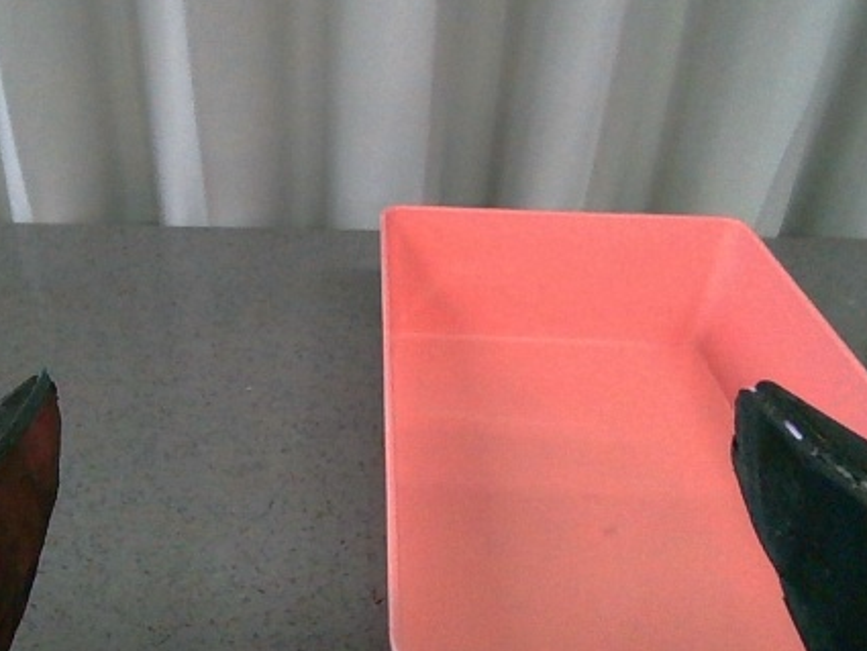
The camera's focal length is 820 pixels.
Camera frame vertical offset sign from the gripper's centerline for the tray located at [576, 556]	down
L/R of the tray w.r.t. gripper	right
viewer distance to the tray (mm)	429
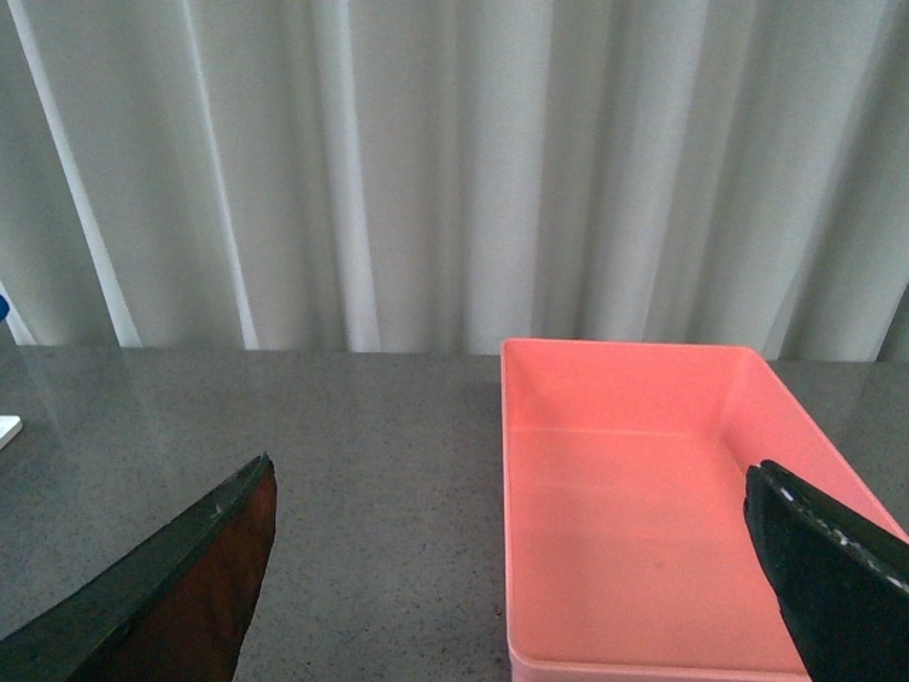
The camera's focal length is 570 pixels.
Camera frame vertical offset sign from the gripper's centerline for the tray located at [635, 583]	down
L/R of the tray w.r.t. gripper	right
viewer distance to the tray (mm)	428
